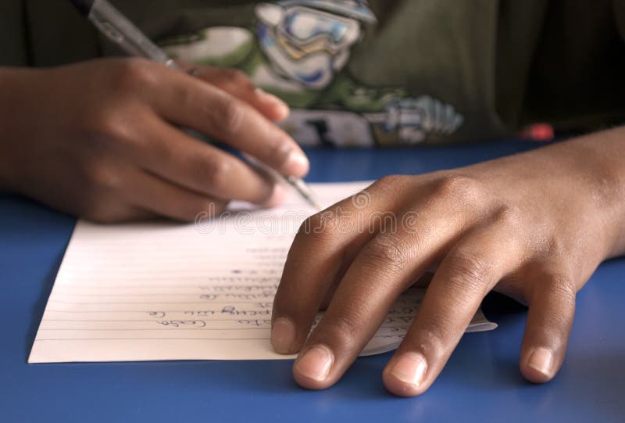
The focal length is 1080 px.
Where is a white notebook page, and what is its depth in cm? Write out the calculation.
Position in the image: (185, 288)
Endpoints: (48, 304), (491, 323)
Apparent size = sqrt((491 - 48)^2 + (323 - 304)^2) = 443 px
Real size: about 14.5 cm
Depth = focal length * real size / apparent size = 1080 * 14.5 / 443 = 35.3 cm
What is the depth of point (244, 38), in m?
0.469
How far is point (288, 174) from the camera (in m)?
0.413
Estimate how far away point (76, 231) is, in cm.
40.4
